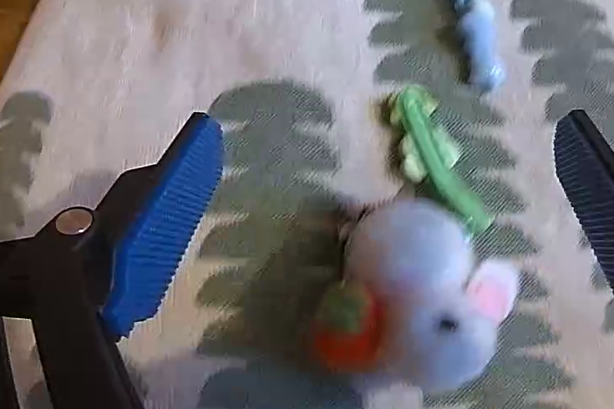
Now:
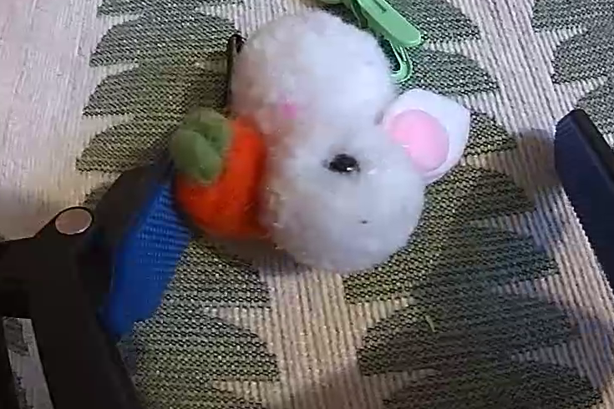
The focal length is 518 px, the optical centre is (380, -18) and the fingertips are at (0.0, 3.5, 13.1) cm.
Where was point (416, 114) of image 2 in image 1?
[488, 279]
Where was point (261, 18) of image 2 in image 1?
[358, 190]
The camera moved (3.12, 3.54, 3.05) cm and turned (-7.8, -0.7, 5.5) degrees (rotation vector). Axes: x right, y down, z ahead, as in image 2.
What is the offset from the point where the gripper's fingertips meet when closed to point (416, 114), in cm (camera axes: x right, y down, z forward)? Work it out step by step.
Same point in image 1: (488, 279)
Lens distortion: too large to triangulate
Depth by eye ≈ 10.2 cm
Right of the camera = (x - centre x) × depth / focal length = (416 - 380) × 10.2 / 518 = 0.7 cm
Down from the camera = (y - centre y) × depth / focal length = (114 - (-18)) × 10.2 / 518 = 2.6 cm
Offset = (right, down, depth) - fingertips = (0.7, 2.6, 10.2) - (0.0, 3.5, 13.1) = (0.7, -0.9, -2.9) cm
Between the fingers? maybe
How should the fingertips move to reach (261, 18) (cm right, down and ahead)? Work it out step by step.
Same point in image 1: (358, 190)
Lens distortion: small
With the camera's turn undone = (358, 190) rotated by (7.8, 0.7, -5.5) degrees = (381, 113)
Shift in x = 381 - 261 = 120 px
Pixels from centre = 381 - 380 = 1 px
Depth = (focal length × move right - pixels from centre × move ahead) / shift = (518 × 3.12 - 1 × 3.05) / 120 = (1616.16 - 3.05) / 120 = 1613.11 / 120 = 13.4 cm
Right of the camera = (x - centre x) × depth / focal length = (261 - 380) × 13.4 / 518 = -3.1 cm
Down from the camera = (y - centre y) × depth / focal length = (18 - (-18)) × 13.4 / 518 = 0.9 cm
Offset = (right, down, depth) - fingertips = (-3.1, 0.9, 13.4) - (0.0, 3.5, 13.1) = (-3.1, -2.6, 0.3) cm
Between the fingers? no
